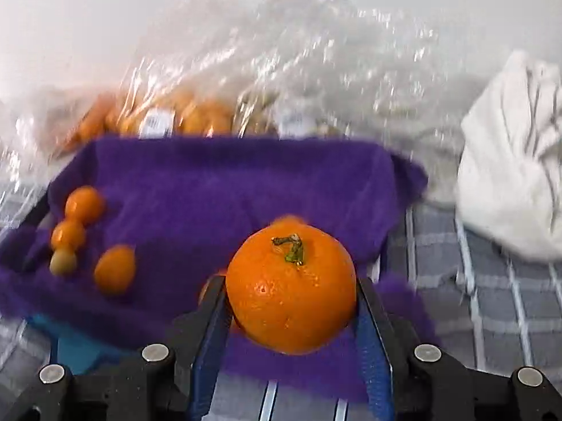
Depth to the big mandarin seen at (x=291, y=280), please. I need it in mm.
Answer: 98
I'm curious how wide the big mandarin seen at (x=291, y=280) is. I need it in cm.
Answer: 4.0
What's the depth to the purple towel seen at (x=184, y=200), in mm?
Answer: 325
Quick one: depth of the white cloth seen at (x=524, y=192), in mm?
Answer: 215
